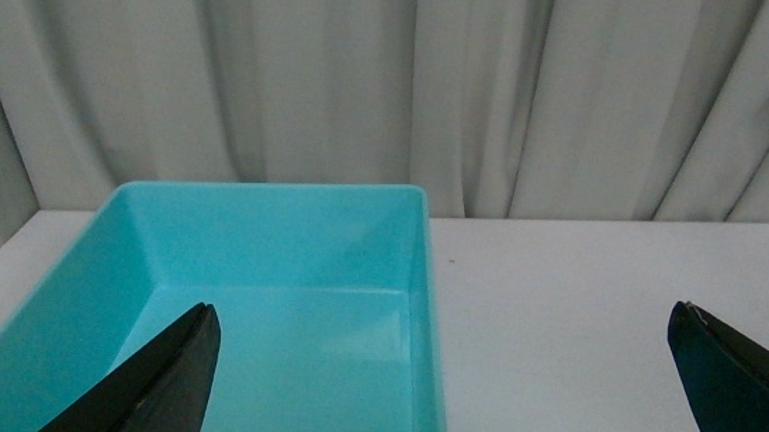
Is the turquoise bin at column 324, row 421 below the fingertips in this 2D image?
yes
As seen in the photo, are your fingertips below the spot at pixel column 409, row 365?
no
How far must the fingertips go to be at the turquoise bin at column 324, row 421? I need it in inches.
12
